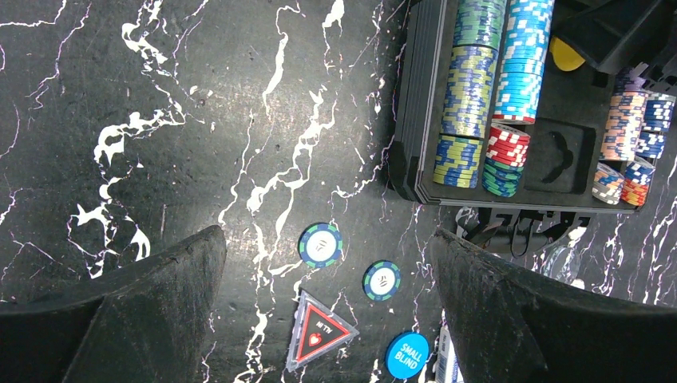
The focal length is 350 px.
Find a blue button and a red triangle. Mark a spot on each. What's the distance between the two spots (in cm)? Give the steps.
Blue button: at (407, 349), depth ≈ 35.4 cm
Red triangle: at (320, 339), depth ≈ 30.6 cm
Gap in the image plane ≈ 9.3 cm
Depth gap = 35.4 - 30.6 = 4.8 cm
Total distance = √(gap in the image plane² + depth gap²) = √(9.3² + 4.8²) = 10.5 cm
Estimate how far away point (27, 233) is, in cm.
22.0
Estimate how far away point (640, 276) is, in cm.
52.0
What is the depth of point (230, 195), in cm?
26.6
